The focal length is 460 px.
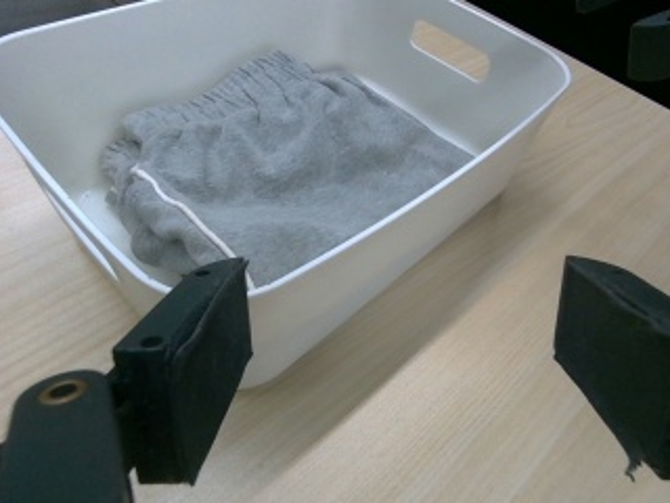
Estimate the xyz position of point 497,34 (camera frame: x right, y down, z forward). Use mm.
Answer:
(109, -145, 296)

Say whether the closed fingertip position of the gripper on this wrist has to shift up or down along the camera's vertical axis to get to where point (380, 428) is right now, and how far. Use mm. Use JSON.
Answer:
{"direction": "down", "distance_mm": 78}

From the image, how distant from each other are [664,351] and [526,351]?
0.196 metres

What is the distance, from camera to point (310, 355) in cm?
23.9

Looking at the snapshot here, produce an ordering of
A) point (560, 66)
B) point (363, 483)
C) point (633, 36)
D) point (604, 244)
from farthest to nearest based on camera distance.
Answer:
point (604, 244)
point (560, 66)
point (363, 483)
point (633, 36)

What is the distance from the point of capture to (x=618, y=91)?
1.474 ft

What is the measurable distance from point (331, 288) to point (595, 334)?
113 millimetres

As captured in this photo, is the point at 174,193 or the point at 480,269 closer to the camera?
the point at 174,193

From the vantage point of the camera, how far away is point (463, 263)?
11.29 inches

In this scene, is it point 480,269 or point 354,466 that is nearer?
point 354,466

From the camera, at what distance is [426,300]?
0.266 metres

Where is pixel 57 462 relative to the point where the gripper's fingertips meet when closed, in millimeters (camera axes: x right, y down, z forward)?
(-44, 12, -68)

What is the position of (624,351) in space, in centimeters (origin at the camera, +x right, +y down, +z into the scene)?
(5.1, 1.7, 7.5)

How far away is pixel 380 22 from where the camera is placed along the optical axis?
14.19 inches

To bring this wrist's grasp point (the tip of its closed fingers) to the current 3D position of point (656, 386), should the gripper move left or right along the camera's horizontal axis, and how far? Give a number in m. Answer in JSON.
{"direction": "right", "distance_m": 0.033}

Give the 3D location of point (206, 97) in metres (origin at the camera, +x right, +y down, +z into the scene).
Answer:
(-0.084, -0.101, 0.306)

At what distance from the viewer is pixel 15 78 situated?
0.768ft

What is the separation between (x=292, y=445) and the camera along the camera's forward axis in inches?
8.25

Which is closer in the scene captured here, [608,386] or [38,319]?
[608,386]

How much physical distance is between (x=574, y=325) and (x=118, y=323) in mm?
221

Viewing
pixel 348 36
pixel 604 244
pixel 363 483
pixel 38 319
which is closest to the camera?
pixel 363 483

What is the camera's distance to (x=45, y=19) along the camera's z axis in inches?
68.45

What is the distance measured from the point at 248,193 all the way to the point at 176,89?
0.096 meters

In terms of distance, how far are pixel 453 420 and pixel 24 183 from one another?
0.294m

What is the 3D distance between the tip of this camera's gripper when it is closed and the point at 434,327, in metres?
0.151

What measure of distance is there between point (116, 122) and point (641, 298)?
0.967 feet

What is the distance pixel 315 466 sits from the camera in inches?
8.05
